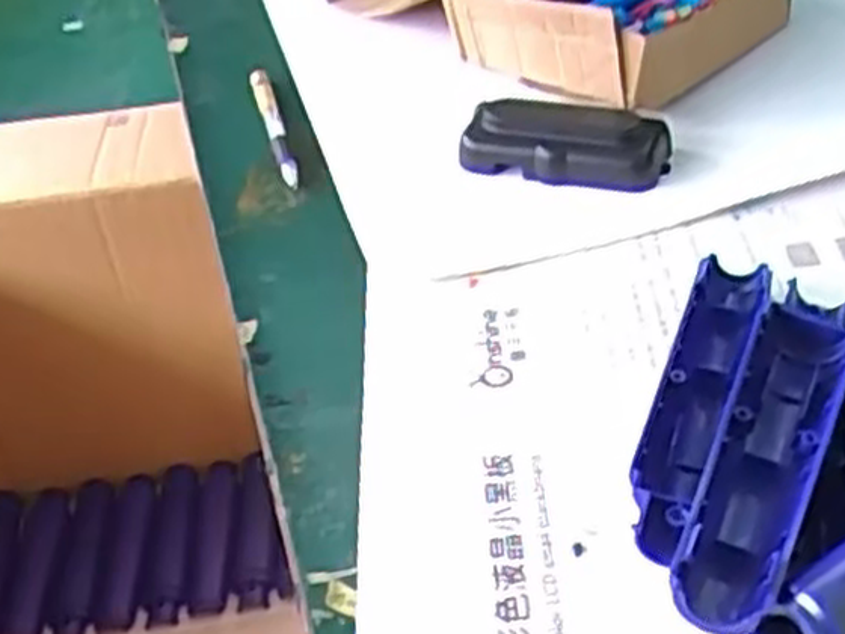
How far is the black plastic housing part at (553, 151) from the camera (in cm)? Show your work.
Edge pixels: (462, 134), (671, 156)
Actual size ~ 11.3 cm
Size in pixels = sqrt((671 - 462)**2 + (156 - 134)**2) = 210 px
Focal length ~ 1150 px
Distance from the camera = focal length * actual size / size in pixels = 1150 * 11.3 / 210 = 61.9 cm
